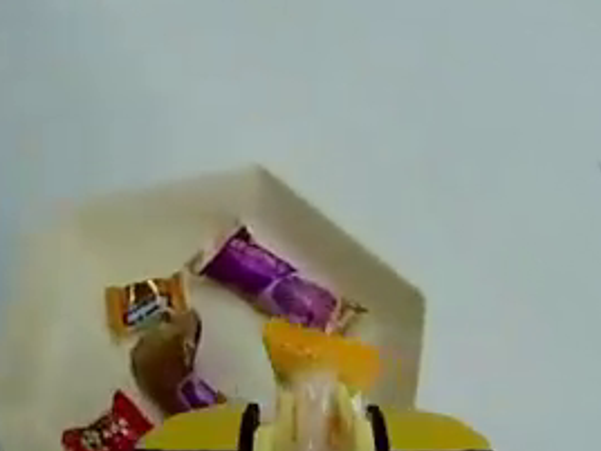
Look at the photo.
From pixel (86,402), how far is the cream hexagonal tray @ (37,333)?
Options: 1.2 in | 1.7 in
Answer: 1.7 in
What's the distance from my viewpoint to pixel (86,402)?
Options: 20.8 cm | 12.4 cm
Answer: 20.8 cm
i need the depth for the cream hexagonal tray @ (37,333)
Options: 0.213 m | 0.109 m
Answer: 0.213 m
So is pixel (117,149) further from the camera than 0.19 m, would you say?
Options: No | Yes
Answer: Yes
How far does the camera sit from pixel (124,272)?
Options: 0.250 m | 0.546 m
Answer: 0.250 m
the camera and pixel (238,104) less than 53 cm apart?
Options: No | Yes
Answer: Yes
